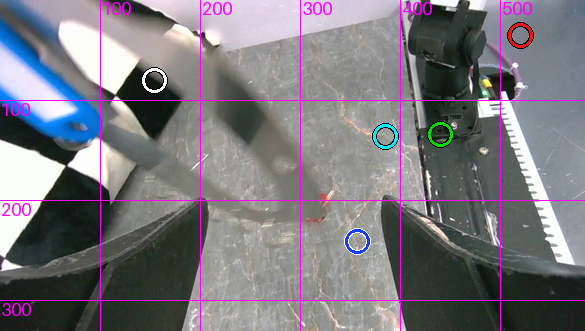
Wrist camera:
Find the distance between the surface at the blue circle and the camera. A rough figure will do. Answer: about 38 centimetres
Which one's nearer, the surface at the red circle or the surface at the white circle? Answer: the surface at the red circle
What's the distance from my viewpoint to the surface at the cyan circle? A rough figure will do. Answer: about 47 centimetres
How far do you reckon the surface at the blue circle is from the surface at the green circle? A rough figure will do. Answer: about 20 centimetres
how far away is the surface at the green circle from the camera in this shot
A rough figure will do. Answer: about 43 centimetres
